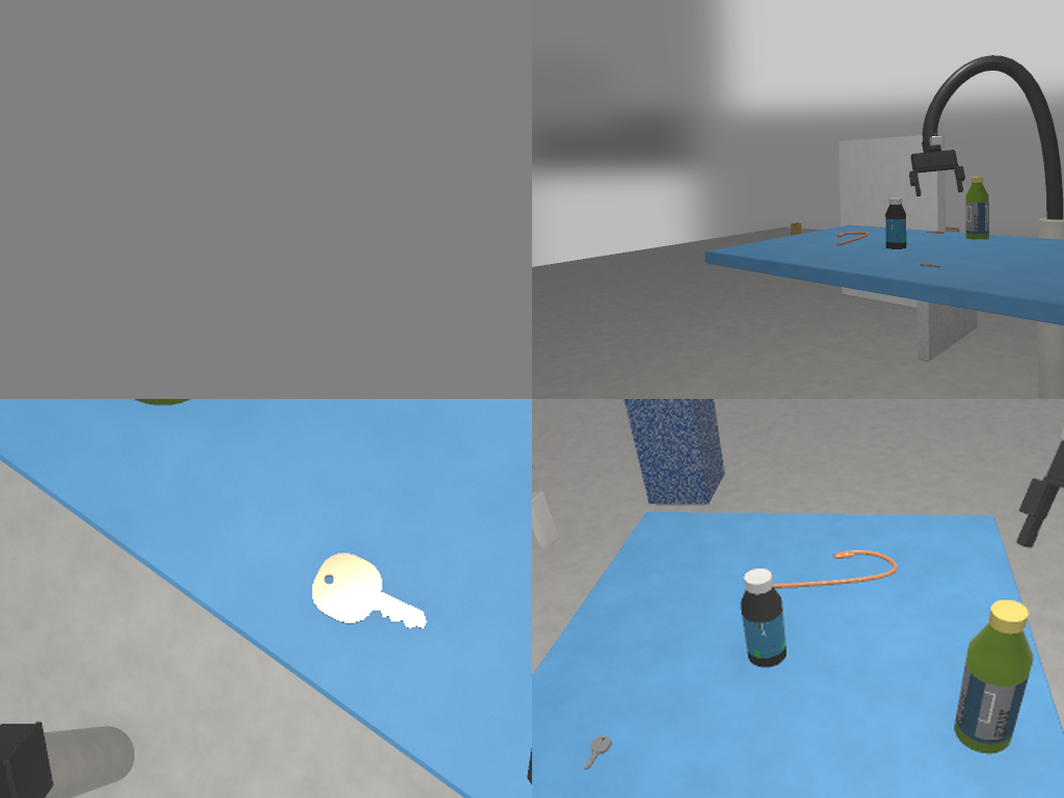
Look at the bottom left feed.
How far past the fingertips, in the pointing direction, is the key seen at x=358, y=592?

Approx. 4.6 inches.

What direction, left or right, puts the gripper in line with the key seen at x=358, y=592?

Right.

